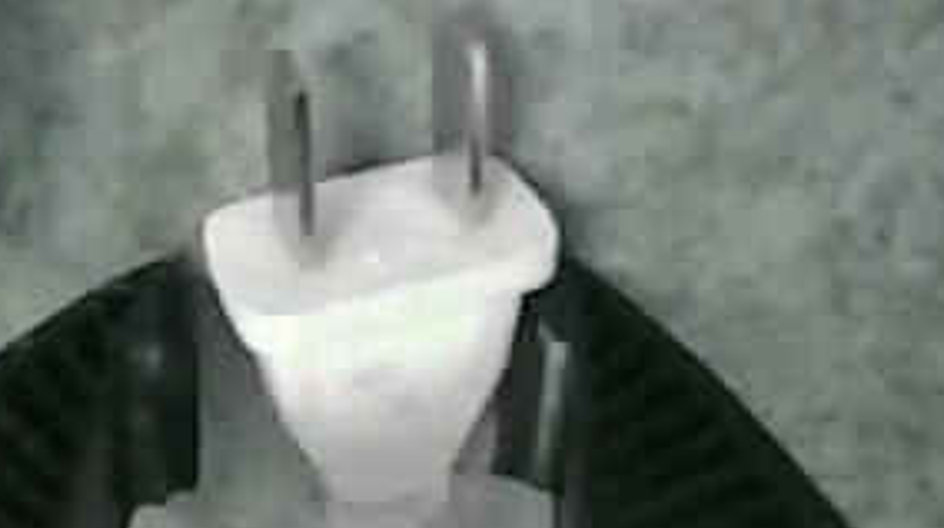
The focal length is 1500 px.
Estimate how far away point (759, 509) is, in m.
0.097
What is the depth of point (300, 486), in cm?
13.8
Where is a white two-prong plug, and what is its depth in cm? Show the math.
Pixel: (377, 283)
Edge pixels: (265, 371), (555, 256)
Apparent span = sqrt((555 - 265)**2 + (371 - 256)**2) = 312 px
Physical span ~ 2.3 cm
Depth = focal length * physical span / apparent span = 1500 * 2.3 / 312 = 11.1 cm
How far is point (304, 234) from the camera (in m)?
0.109
